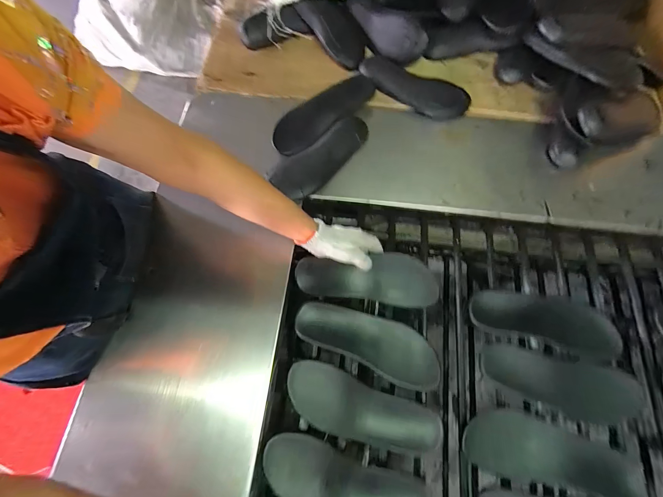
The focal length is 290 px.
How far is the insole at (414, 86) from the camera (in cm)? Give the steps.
Opposite edges: (358, 68), (468, 109)
Physical size ≈ 26.3 cm
Size in the image = √((468 − 358)² + (109 − 68)²) = 117 px
Distance = focal length × physical size / size in the image = 290 × 26.3 / 117 = 65.2 cm
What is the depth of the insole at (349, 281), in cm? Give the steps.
Opposite edges: (296, 267), (438, 285)
Physical size ≈ 26.2 cm
Size in the image = √((438 − 296)² + (285 − 267)²) = 143 px
Distance = focal length × physical size / size in the image = 290 × 26.2 / 143 = 53.1 cm
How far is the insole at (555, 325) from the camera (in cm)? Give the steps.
Opposite edges: (470, 299), (622, 342)
Physical size ≈ 27.2 cm
Size in the image = √((622 − 470)² + (342 − 299)²) = 158 px
Distance = focal length × physical size / size in the image = 290 × 27.2 / 158 = 49.9 cm
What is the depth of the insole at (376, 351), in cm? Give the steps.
Opposite edges: (298, 311), (440, 380)
Physical size ≈ 26.8 cm
Size in the image = √((440 − 298)² + (380 − 311)²) = 158 px
Distance = focal length × physical size / size in the image = 290 × 26.8 / 158 = 49.2 cm
